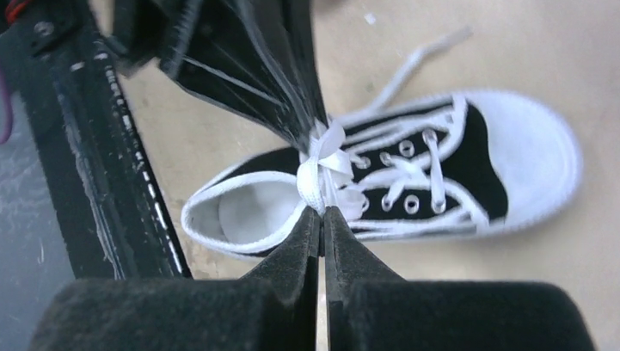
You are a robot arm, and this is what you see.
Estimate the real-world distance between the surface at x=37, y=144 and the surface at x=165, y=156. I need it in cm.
15.4 cm

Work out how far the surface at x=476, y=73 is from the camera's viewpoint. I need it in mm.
I'd estimate 254 mm.

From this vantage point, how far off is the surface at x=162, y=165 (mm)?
Its depth is about 343 mm.

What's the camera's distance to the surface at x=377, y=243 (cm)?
Close to 27.3 cm.

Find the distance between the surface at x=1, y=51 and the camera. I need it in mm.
About 414 mm from the camera.

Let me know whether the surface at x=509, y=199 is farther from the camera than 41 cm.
no

